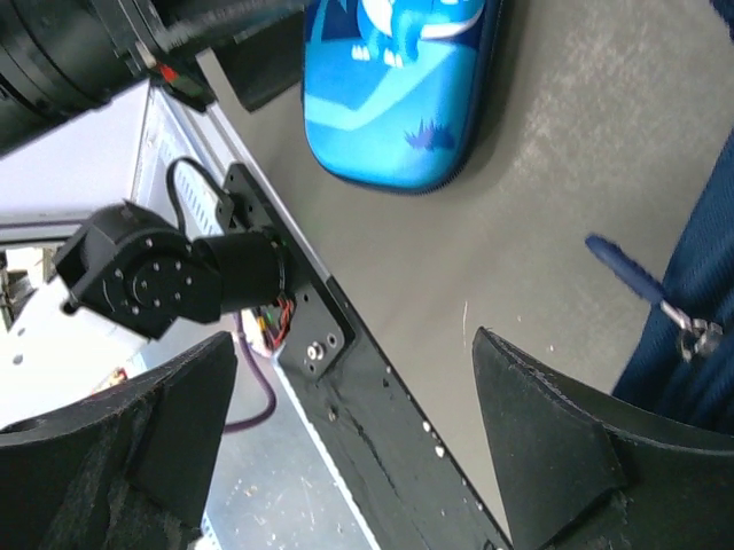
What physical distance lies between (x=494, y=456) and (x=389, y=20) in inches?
7.20

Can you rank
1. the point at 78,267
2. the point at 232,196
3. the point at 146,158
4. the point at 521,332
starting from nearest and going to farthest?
the point at 521,332, the point at 78,267, the point at 232,196, the point at 146,158

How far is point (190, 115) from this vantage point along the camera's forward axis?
0.460 meters

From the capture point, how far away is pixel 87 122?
52.2cm

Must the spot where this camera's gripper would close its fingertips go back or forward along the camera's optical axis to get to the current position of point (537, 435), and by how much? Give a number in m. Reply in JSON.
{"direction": "back", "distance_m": 0.053}

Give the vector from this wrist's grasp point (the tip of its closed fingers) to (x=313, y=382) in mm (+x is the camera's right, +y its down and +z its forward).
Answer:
(-39, 63, 214)

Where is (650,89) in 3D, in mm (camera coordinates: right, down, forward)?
(110, -73, 171)

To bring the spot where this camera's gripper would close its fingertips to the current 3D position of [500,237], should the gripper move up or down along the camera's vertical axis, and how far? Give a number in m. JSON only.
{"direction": "up", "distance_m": 0.041}

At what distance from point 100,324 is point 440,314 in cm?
20.4

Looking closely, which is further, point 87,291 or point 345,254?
point 345,254

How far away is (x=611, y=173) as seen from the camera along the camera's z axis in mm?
186

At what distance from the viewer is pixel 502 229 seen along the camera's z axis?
0.746 ft

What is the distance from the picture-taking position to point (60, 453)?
61 mm

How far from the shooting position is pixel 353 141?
0.226 meters

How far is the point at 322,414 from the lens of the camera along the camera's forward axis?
367mm

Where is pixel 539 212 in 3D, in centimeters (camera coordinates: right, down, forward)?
(8.2, -3.1, 21.2)

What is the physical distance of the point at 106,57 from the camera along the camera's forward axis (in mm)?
195

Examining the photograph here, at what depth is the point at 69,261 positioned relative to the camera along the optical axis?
278mm

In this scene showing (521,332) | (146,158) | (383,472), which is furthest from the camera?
(146,158)

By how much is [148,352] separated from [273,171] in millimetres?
451

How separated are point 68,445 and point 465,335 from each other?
0.714 feet

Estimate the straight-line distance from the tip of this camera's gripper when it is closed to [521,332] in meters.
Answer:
0.116

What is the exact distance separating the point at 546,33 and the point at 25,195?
2.003 feet

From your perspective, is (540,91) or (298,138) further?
(298,138)

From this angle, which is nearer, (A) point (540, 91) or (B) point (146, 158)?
(A) point (540, 91)

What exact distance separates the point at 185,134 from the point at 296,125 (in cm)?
20.1

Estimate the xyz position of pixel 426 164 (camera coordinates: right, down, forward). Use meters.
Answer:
(0.028, -0.053, 0.210)
